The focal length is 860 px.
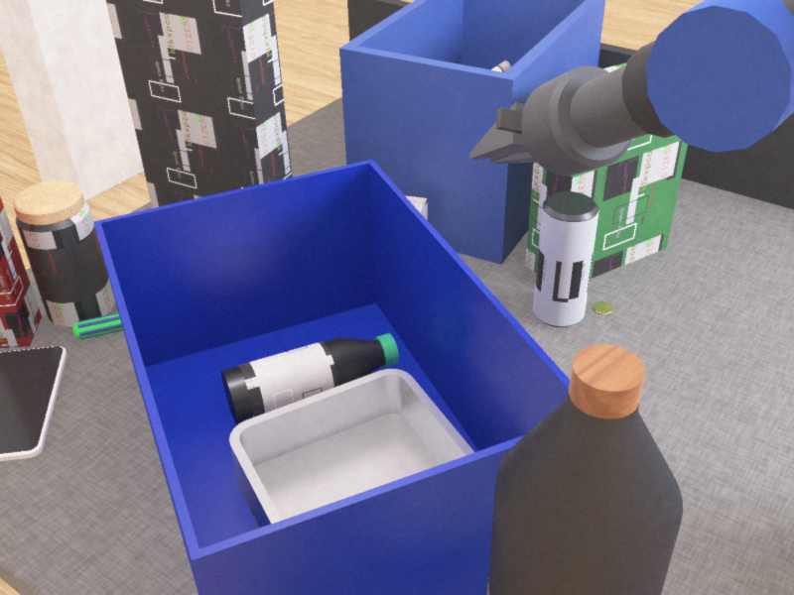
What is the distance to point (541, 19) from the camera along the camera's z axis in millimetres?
1090

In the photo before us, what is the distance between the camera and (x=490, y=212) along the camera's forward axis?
93.7 cm

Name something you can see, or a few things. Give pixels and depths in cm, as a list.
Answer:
- jar (64, 252): 83.3 cm
- can (565, 258): 82.1 cm

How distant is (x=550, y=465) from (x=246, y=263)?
49.9cm

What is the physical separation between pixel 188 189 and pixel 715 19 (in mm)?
726

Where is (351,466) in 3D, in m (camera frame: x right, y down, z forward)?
(-0.038, 0.143, 0.724)

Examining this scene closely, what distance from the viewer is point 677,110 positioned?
0.446 m

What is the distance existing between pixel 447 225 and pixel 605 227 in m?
0.178

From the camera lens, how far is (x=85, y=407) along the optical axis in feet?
2.617

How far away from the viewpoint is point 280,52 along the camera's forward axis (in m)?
3.567

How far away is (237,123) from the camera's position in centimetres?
91.9

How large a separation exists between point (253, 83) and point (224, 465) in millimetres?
396

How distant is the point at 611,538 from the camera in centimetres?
37.2

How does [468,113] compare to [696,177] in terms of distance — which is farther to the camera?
[696,177]

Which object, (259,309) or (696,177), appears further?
(696,177)

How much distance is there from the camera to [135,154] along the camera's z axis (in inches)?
106.23

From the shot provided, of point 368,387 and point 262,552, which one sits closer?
point 262,552

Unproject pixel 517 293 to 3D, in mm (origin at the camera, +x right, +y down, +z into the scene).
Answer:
(131, -5, 926)
